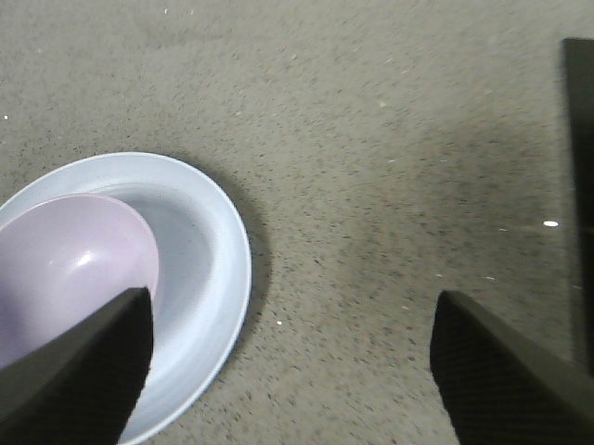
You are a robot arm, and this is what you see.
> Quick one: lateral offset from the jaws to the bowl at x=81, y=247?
Left by 169 millimetres
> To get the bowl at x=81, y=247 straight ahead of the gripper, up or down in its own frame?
Down
